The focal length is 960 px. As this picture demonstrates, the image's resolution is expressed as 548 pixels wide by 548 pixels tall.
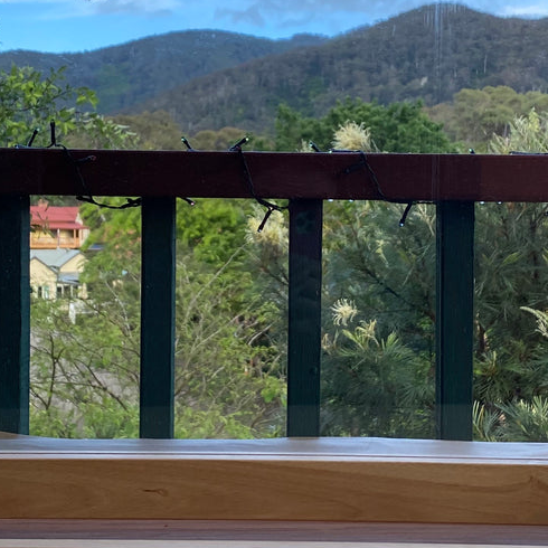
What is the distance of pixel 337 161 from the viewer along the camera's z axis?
637 mm

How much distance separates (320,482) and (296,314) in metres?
0.11

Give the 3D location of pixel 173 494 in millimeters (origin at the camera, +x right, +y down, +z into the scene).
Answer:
(-62, 138, 605)

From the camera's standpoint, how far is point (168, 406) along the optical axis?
65 centimetres

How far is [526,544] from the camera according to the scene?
1.84ft

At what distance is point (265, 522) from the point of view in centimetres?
60

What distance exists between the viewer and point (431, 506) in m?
0.60

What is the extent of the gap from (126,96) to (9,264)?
14 cm

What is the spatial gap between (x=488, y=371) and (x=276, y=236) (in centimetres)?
16

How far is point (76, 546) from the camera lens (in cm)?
54

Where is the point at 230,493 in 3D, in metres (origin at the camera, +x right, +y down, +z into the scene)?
(-0.03, 0.14, 0.60)

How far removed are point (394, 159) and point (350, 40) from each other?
82 mm

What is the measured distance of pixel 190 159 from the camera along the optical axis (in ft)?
2.11

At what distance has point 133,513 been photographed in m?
0.60

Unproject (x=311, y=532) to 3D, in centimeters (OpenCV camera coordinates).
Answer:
(2, 16, 58)

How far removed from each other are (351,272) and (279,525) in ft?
0.55

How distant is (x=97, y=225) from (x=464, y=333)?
0.84 ft

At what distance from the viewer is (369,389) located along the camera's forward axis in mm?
638
